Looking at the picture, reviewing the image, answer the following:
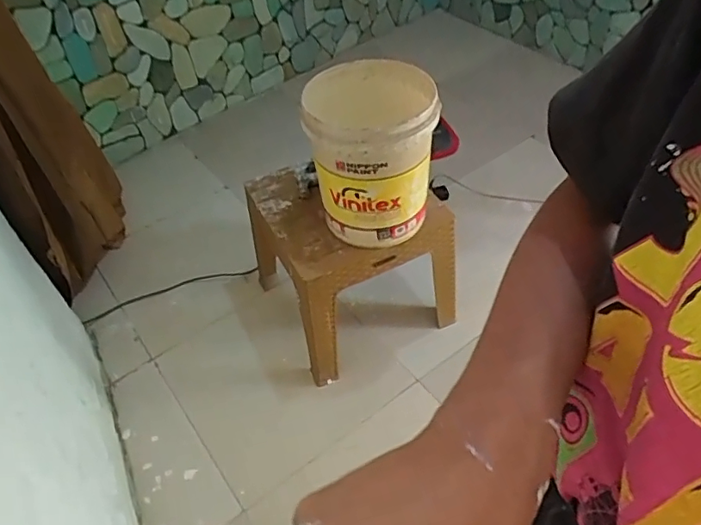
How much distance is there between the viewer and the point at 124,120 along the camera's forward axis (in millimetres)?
2124

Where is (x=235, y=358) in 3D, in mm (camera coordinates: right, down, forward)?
(-348, 290, 1654)

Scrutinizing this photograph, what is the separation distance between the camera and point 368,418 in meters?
1.592

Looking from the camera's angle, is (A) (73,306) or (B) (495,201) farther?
(B) (495,201)

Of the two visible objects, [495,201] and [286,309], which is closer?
[286,309]

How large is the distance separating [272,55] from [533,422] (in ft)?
8.214

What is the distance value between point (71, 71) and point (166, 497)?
1.372 metres

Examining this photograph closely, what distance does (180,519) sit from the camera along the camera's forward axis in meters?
1.399

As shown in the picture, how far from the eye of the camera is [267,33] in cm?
237.1

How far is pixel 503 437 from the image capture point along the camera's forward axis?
24.1cm

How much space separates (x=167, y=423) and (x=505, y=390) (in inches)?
58.77

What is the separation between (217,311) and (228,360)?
7.64 inches

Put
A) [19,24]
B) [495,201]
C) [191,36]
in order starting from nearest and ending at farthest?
[19,24] < [191,36] < [495,201]

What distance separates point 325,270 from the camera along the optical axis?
1.338m

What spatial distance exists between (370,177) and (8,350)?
31.20 inches

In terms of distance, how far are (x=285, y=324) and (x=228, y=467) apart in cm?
47.8

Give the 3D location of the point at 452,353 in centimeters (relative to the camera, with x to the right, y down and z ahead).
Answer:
(31.7, 28.2, 169.9)

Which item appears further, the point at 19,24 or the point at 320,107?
the point at 19,24

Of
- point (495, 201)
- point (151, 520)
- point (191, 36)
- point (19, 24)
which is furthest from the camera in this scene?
point (495, 201)

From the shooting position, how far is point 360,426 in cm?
156.8

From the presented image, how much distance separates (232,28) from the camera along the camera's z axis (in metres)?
2.195

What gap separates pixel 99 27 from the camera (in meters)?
1.718

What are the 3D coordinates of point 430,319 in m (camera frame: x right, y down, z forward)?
(0.276, 0.199, 1.898)
